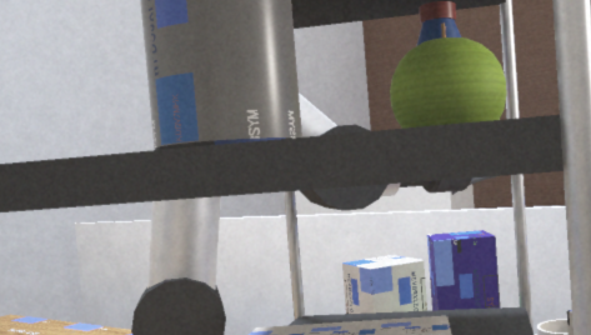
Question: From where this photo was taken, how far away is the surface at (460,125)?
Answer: 196 millimeters

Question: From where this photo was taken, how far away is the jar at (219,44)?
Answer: 286 millimeters

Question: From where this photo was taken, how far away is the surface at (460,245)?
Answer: 693 millimeters

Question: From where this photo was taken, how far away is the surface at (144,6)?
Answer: 305 millimeters

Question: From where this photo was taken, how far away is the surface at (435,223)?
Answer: 1135 millimeters

